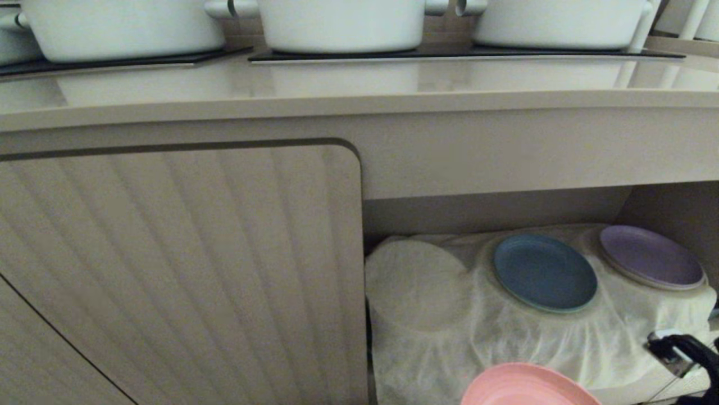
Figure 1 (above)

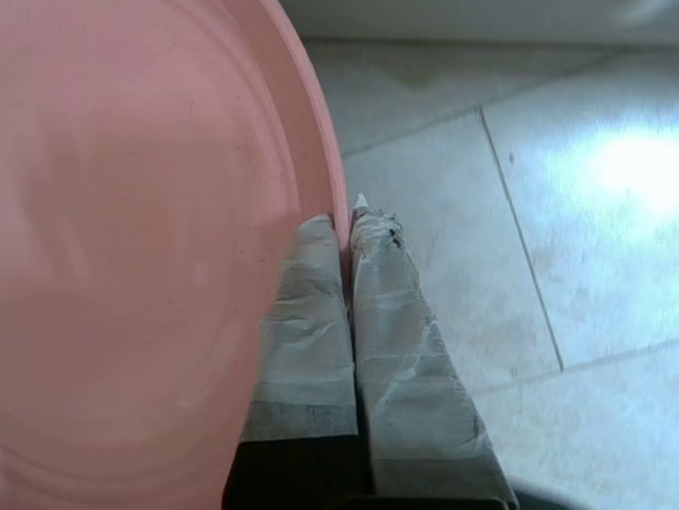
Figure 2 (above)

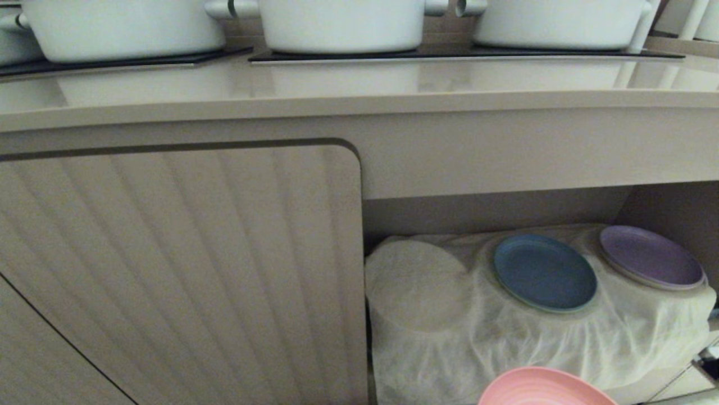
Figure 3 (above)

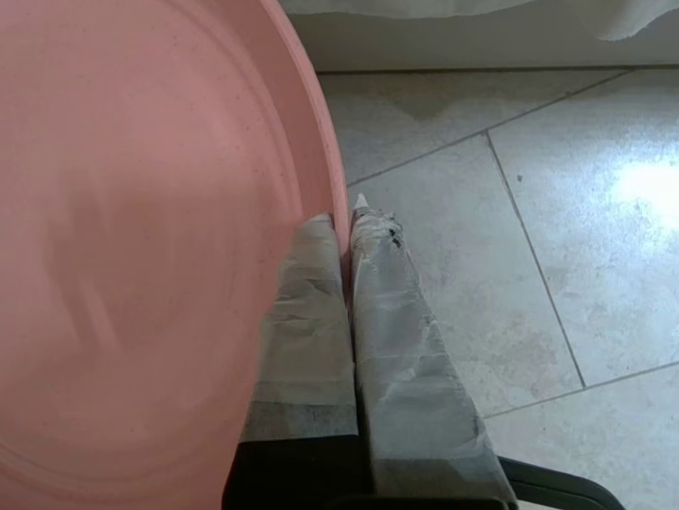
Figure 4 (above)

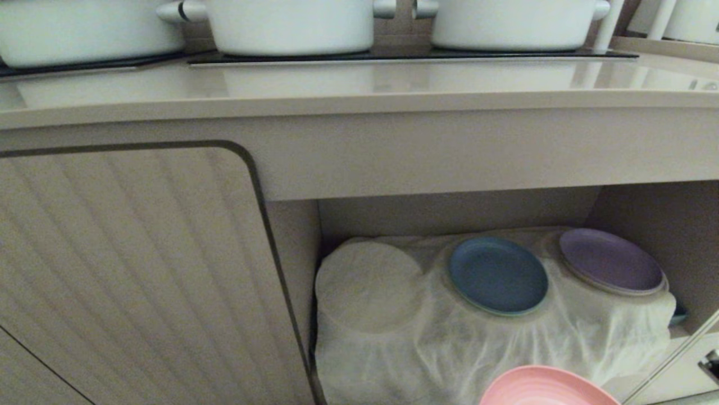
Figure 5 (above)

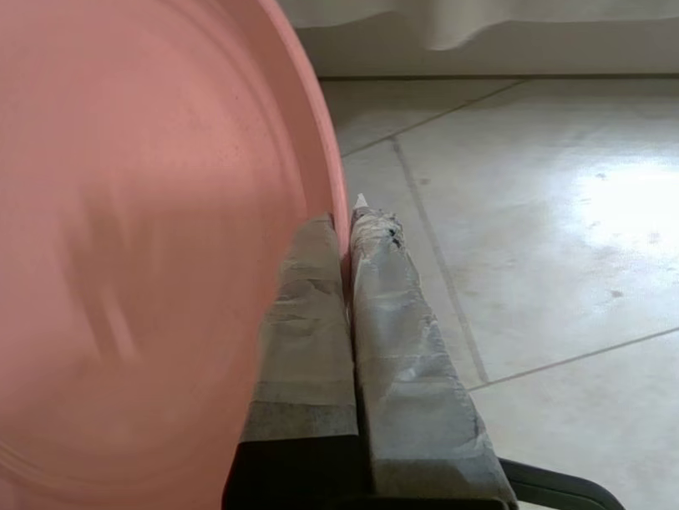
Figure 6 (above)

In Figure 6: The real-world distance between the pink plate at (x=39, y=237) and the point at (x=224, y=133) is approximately 8.1 centimeters.
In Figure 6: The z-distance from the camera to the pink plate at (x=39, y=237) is 18.2 centimeters.
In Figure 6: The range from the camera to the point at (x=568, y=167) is 64.1 centimeters.
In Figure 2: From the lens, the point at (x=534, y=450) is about 67.5 centimeters away.
